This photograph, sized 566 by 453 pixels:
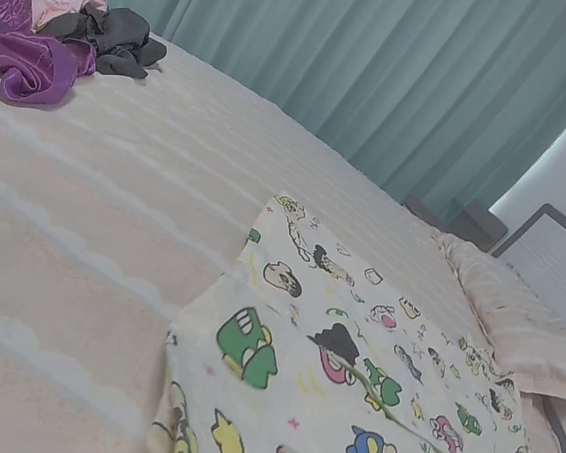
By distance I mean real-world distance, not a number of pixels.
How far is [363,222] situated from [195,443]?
0.62 meters

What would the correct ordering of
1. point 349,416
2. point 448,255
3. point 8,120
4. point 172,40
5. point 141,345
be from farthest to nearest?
point 172,40 → point 448,255 → point 8,120 → point 349,416 → point 141,345

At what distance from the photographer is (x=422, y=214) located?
68.24 inches

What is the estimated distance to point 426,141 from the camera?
5.426 ft

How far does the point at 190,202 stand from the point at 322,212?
0.932 ft

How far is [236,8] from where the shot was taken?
4.692 feet

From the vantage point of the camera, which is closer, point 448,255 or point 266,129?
point 266,129

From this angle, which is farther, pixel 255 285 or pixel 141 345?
pixel 255 285

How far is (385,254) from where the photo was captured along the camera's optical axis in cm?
62.2

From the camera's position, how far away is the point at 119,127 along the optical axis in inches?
13.61

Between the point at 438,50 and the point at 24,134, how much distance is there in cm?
170.5

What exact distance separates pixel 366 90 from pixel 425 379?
1.46m

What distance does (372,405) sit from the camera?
22.6cm

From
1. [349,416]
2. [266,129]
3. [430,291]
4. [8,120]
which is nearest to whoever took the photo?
[349,416]

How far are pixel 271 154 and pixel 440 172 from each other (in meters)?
1.36

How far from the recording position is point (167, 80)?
65.1 cm

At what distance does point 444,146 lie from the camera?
1.67m

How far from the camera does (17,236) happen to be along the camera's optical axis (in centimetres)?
15.2

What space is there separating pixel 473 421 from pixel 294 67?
1506 millimetres

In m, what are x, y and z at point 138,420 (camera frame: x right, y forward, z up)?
(-0.059, 0.120, -0.083)

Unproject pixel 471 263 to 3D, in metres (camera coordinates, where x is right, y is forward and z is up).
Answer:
(0.582, 1.026, -0.087)

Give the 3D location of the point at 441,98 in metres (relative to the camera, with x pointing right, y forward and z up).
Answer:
(0.746, 1.567, 0.596)

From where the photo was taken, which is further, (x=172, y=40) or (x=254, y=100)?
(x=172, y=40)
